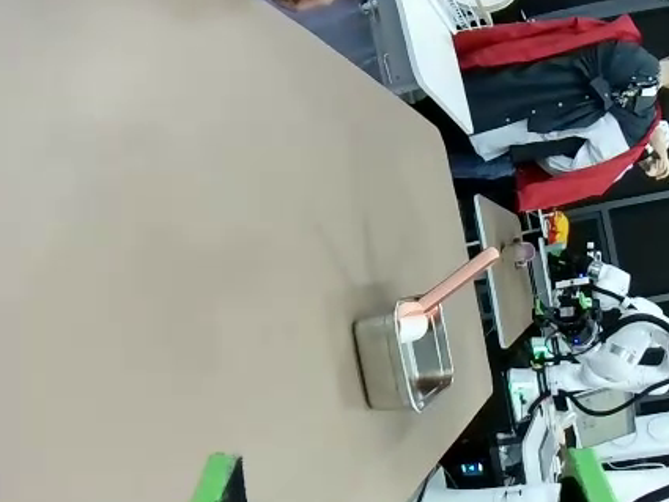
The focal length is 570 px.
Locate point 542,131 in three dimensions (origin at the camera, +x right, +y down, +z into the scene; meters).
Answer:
(0.736, -0.443, 1.941)

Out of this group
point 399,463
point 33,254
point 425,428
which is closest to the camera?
point 33,254

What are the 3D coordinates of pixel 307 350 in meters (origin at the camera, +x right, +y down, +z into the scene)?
(-0.025, 0.091, 0.523)

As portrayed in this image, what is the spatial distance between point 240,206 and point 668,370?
1.139m

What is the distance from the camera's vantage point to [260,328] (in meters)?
0.464

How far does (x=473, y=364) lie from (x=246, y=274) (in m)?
0.709

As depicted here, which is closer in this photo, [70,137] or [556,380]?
[70,137]

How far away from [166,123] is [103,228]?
11.0cm

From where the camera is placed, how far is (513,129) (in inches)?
78.01

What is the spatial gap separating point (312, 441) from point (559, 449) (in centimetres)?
255.0

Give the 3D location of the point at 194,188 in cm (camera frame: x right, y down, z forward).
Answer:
(-10.6, -4.9, 42.5)

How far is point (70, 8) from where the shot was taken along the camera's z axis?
335 millimetres

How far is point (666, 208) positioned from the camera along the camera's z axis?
4.177 metres

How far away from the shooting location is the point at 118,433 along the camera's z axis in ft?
1.011

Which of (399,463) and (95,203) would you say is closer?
(95,203)

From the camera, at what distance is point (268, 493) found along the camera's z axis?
0.419 meters

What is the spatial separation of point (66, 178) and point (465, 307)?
895 millimetres

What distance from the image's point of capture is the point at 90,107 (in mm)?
341

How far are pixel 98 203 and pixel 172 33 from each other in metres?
0.175

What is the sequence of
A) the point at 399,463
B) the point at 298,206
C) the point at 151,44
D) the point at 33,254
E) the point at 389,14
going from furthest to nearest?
the point at 389,14 > the point at 399,463 > the point at 298,206 > the point at 151,44 > the point at 33,254

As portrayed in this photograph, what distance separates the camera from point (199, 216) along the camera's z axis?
0.424m

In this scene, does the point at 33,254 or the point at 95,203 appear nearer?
the point at 33,254

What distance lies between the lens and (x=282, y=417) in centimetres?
46.2
